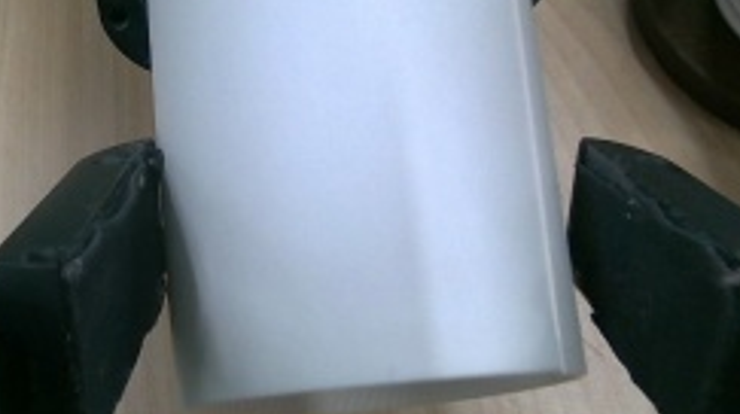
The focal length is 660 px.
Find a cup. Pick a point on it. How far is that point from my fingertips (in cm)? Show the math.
Where the fingertips would meet: at (364, 187), depth ≈ 11.2 cm
Cup: at (339, 13), depth ≈ 7.8 cm
Forward = object depth − fingertip depth = 7.8 − 11.2 = -3.4 cm
Right of the fingertips ≈ -0.6 cm
Down from the fingertips ≈ -2.2 cm
Total distance = √(forward² + right² + down²) = √((-3.4)² + (-0.6)² + (-2.2)²) = 4.1 cm
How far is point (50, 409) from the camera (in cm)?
6.8
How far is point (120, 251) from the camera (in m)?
0.075
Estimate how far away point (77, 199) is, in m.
0.076
